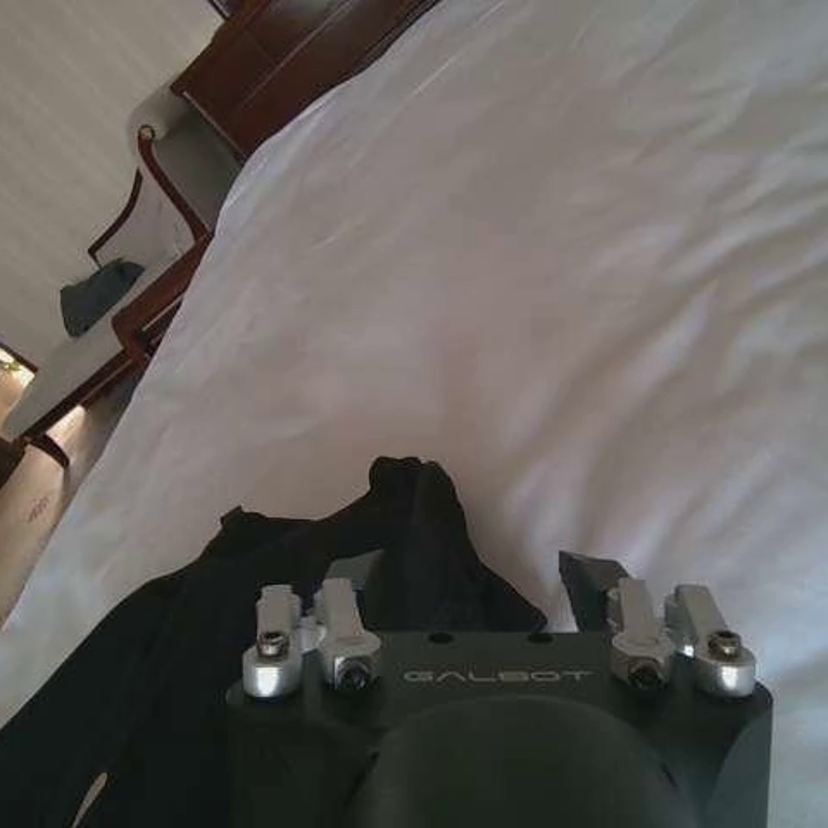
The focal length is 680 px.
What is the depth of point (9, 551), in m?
3.25
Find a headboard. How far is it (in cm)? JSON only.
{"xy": [282, 52], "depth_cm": 256.9}
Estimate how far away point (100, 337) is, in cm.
317.3
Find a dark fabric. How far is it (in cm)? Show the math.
Location: (87, 301)
Edges: (62, 319), (127, 262)
Size in the image = sqrt((127 - 62)^2 + (319 - 262)^2) = 86 px
Physical size: about 44.1 cm
Depth = focal length * physical size / size in the image = 680 * 44.1 / 86 = 348.7 cm
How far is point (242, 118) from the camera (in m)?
2.72
